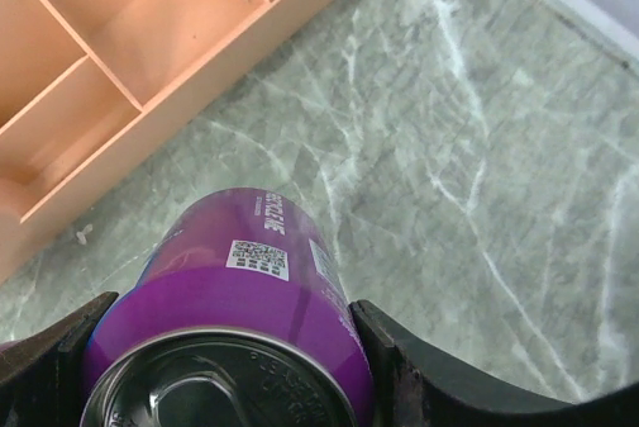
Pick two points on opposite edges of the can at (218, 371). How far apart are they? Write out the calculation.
True size ≈ 5.9 cm
Edges: (84, 371), (370, 371)
Size in pixels = 370 − 84 = 286 px
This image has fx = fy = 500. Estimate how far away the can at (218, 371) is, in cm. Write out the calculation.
Depth = focal length × true size ÷ size in pixels = 500 × 5.9 ÷ 286 = 10.3 cm
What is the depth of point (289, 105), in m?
0.274
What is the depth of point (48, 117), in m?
0.239
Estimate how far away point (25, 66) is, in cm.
24.0
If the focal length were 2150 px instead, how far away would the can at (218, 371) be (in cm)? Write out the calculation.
Depth = focal length × true size ÷ size in pixels = 2150 × 5.9 ÷ 286 = 44.4 cm
